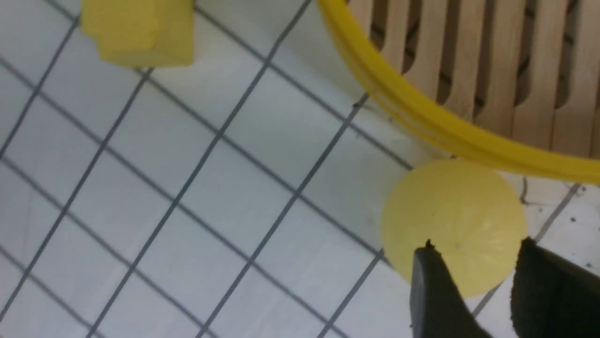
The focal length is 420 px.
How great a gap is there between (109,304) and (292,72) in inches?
5.75

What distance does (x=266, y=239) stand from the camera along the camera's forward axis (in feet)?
0.651

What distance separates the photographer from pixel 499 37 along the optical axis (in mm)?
158

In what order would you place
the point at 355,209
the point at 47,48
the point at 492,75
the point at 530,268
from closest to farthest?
the point at 530,268
the point at 492,75
the point at 355,209
the point at 47,48

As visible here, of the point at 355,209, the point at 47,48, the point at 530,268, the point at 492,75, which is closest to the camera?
the point at 530,268

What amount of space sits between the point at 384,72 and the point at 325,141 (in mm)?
69

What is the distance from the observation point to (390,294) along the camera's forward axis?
18.9 centimetres

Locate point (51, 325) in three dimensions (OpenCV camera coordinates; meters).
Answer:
(-0.133, 0.076, 0.219)

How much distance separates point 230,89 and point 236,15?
34 mm

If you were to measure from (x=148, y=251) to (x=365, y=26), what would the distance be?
0.476 ft

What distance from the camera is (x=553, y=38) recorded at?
155 mm

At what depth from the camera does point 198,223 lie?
205 millimetres

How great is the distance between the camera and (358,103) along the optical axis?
18.8cm

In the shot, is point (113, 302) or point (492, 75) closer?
point (492, 75)

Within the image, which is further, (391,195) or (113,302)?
(113,302)

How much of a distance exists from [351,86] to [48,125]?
155mm

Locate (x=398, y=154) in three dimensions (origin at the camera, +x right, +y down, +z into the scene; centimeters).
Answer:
(3.9, -1.0, 18.6)

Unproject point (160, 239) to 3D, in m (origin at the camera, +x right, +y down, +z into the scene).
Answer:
(-0.073, 0.030, 0.208)

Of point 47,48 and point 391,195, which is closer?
point 391,195

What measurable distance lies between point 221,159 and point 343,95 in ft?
0.213

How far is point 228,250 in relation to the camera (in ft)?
0.663

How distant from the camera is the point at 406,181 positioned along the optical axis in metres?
0.173

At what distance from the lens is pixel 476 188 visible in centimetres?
16.2
